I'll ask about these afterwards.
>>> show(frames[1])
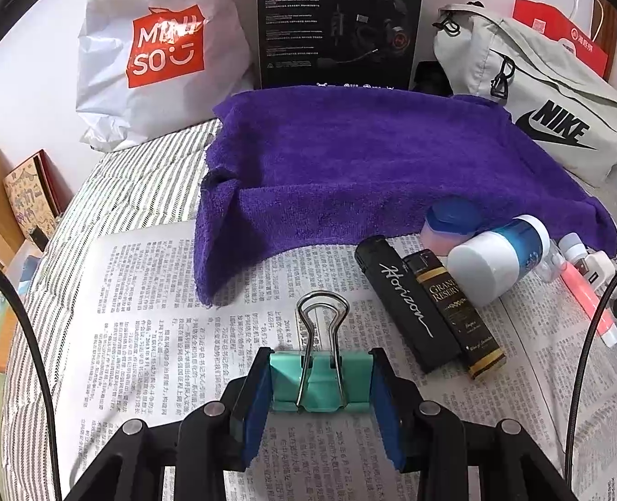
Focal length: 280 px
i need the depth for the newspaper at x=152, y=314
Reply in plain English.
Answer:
Looking through the camera, the newspaper at x=152, y=314 is about 13.5 centimeters away.
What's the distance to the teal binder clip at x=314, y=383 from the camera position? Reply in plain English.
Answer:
Measured from the camera, the teal binder clip at x=314, y=383 is 9.9 centimeters away.
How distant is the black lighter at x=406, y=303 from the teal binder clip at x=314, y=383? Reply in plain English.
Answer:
The real-world distance between the teal binder clip at x=314, y=383 and the black lighter at x=406, y=303 is approximately 6.0 centimeters.
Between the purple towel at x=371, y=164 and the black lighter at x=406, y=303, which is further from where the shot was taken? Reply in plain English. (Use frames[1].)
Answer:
Ranking the black lighter at x=406, y=303 and the purple towel at x=371, y=164 by depth, the farther comes out as the purple towel.
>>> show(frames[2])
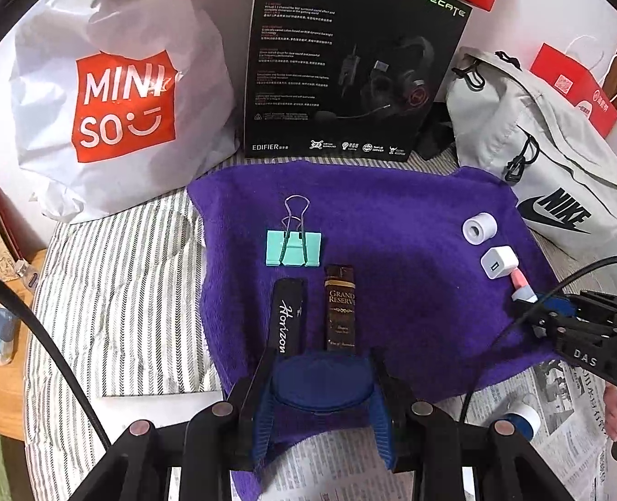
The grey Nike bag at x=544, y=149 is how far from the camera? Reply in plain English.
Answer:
The grey Nike bag at x=544, y=149 sits 24.0 centimeters from the camera.
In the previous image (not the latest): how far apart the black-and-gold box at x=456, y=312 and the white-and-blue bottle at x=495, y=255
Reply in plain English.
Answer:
The vector from the black-and-gold box at x=456, y=312 to the white-and-blue bottle at x=495, y=255 has a length of 3.6 centimeters.
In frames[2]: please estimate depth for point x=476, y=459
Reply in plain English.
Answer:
In camera coordinates, point x=476, y=459 has a depth of 5.3 centimeters.
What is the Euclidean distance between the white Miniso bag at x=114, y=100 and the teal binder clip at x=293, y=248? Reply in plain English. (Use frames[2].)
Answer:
From the white Miniso bag at x=114, y=100 to the teal binder clip at x=293, y=248 it is 17.9 centimeters.
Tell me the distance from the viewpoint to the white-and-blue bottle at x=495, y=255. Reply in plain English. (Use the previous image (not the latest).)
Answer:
The white-and-blue bottle at x=495, y=255 appears at a camera distance of 11.9 centimeters.
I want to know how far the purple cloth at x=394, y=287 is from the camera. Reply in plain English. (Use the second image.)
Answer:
The distance between the lens and the purple cloth at x=394, y=287 is 21.9 centimeters.
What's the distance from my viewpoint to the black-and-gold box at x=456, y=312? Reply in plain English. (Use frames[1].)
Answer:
The distance between the lens and the black-and-gold box at x=456, y=312 is 12.5 centimeters.
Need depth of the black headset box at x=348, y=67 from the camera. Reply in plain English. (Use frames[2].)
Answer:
The black headset box at x=348, y=67 lies at roughly 23.3 centimeters from the camera.
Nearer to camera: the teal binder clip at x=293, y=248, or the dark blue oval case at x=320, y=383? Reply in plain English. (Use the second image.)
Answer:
Comparing the teal binder clip at x=293, y=248 and the dark blue oval case at x=320, y=383, the smaller distance from the camera belongs to the dark blue oval case.
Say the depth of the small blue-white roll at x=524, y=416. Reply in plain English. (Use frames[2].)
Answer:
Measured from the camera, the small blue-white roll at x=524, y=416 is 13.3 centimeters away.
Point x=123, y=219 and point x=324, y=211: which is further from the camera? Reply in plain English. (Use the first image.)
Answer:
Comparing point x=123, y=219 with point x=324, y=211, the object at greater depth is point x=123, y=219.
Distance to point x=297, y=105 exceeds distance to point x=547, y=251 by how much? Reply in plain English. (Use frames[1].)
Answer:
Point x=297, y=105 is farther from the camera than point x=547, y=251 by 15.1 centimeters.
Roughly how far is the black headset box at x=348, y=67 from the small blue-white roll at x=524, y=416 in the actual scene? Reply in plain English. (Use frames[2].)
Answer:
The Euclidean distance from the black headset box at x=348, y=67 to the small blue-white roll at x=524, y=416 measures 33.9 centimeters.
